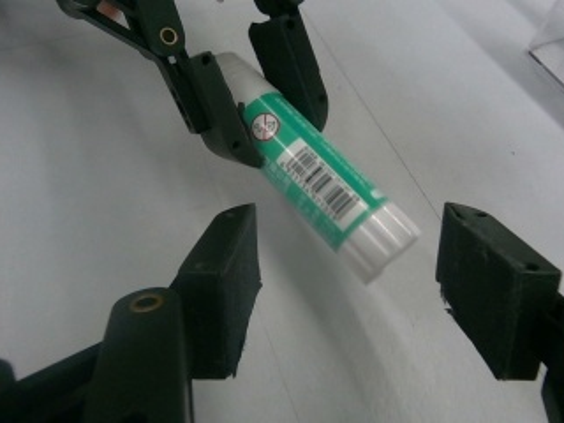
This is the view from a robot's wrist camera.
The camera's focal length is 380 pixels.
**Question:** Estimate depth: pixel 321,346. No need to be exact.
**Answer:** 15 centimeters

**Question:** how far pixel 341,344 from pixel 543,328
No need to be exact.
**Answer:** 9 centimeters

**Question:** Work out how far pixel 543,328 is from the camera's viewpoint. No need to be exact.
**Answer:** 7 centimeters

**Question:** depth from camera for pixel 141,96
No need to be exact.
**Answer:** 22 centimeters

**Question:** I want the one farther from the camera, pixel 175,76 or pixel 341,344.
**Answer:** pixel 341,344

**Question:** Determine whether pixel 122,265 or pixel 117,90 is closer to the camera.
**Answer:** pixel 122,265

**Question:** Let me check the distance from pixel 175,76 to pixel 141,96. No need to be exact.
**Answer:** 11 centimeters

